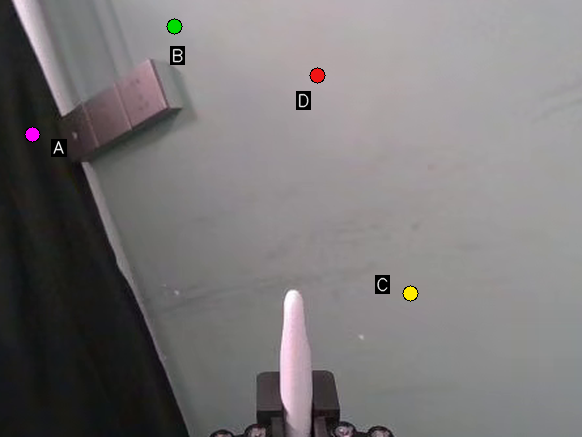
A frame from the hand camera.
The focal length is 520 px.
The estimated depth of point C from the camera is seven hundred forty-eight millimetres.
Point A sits nine hundred thirty-four millimetres from the camera.
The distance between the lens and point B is eight hundred thirty-four millimetres.
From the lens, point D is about seven hundred forty-four millimetres away.
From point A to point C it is seven hundred thirty-two millimetres.
